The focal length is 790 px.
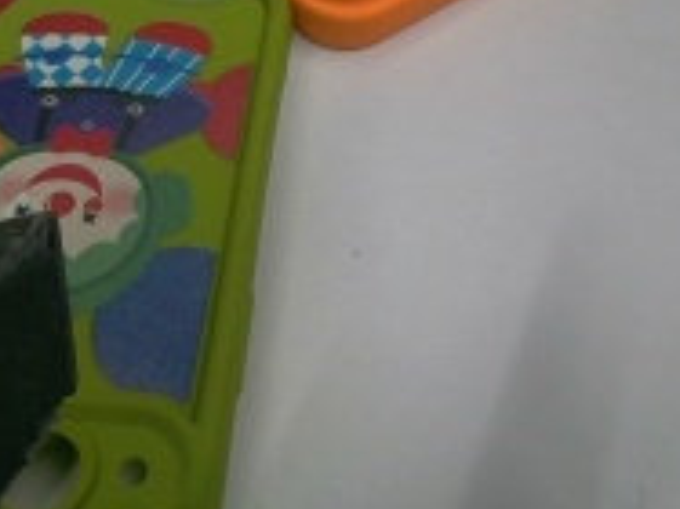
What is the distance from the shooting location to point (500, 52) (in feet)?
0.650

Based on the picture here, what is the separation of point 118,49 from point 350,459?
102 millimetres

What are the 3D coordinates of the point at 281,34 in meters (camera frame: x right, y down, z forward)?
(-0.013, -0.051, 0.181)

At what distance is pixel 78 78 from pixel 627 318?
0.127 meters

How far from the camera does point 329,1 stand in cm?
18.8

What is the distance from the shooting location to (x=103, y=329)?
0.464 ft

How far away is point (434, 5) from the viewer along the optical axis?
0.658ft

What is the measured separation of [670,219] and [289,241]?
86 millimetres

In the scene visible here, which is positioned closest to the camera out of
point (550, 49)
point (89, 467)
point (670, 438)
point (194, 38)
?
point (89, 467)

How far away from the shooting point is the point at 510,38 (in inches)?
7.92

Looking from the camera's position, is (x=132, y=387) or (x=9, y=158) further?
(x=9, y=158)

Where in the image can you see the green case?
(70,241)

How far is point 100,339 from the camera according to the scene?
14.0 cm

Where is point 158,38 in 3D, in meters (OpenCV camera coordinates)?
(-0.041, -0.049, 0.179)

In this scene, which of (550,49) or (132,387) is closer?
(132,387)

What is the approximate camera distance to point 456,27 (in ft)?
0.664

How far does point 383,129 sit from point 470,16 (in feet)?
0.156

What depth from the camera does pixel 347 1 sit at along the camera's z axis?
18.8cm
